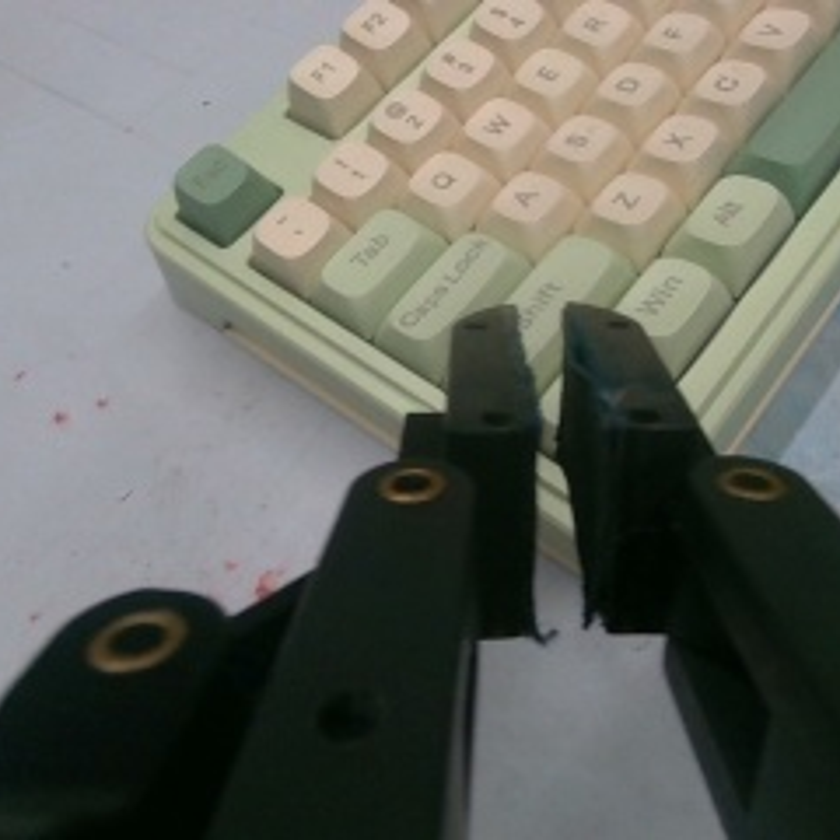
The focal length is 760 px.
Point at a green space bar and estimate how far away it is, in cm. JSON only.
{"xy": [796, 148], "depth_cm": 15.1}
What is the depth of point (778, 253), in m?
0.15
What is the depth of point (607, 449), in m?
0.09
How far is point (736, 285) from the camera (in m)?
0.15
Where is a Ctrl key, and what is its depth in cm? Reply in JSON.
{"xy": [225, 194], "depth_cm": 16.9}
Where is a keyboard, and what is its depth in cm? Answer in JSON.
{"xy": [656, 159], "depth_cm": 15.6}
